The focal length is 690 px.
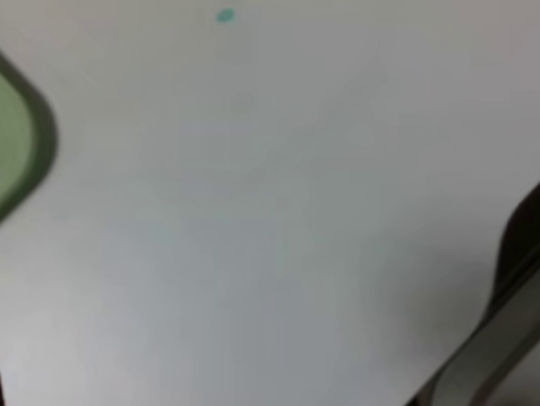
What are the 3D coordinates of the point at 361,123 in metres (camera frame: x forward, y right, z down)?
(0.335, 0.044, -0.038)

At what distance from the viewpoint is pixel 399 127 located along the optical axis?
1.094ft

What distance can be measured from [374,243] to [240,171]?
0.073 meters

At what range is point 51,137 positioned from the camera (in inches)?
13.62

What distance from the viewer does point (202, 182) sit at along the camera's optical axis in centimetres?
33.8

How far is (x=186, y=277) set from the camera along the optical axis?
33.5 centimetres

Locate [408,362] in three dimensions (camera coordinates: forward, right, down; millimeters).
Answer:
(324, 65, 75)

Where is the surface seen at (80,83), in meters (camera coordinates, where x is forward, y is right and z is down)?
(0.347, -0.095, -0.060)

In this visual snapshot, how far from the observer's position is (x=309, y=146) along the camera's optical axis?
0.336 meters

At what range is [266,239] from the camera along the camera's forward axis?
13.13 inches

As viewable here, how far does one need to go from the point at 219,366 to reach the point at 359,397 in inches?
2.68

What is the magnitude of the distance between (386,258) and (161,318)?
0.113m

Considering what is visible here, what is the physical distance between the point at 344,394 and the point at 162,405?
0.288ft

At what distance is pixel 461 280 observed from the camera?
32.5 cm

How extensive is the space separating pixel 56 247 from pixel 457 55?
217mm

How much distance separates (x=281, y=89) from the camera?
33.9cm

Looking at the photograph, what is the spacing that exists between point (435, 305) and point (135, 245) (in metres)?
0.147

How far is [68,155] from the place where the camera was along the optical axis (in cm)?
34.5
